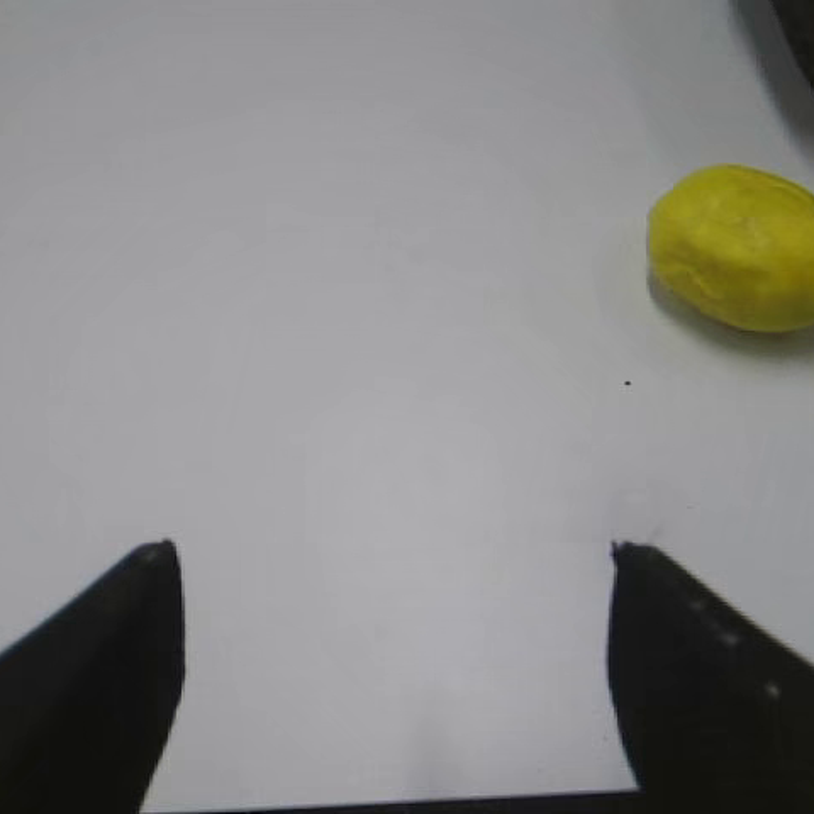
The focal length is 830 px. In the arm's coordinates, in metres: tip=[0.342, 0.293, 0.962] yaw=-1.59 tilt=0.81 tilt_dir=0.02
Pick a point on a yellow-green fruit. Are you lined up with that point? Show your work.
Yellow-green fruit: pixel (752, 250)
Going straight down, the gripper lands at: (405, 722)
Gap right in the picture ≈ 0.138 m
Gap up in the picture ≈ 0.172 m
Picture right, in the arm's axes = (cos(yaw), sin(yaw)) = (cos(-1.59), sin(-1.59)) = (-0.019, -1.000)
Picture up, in the arm's axes = (-sin(yaw), cos(yaw)) = (1.000, -0.019)
Move = gap right · picture right + gap up · picture up = 0.138 · (-0.019, -1.000) + 0.172 · (1.000, -0.019) = (0.169, -0.141) m
Goal = tip + move = (0.342, 0.293) + (0.169, -0.141) = (0.511, 0.152) m
Distance to move = √(0.169² + (-0.141)²) = 0.220 m
Lined up (within 0.02 m)? 0.220 ≥ 0.02, so no
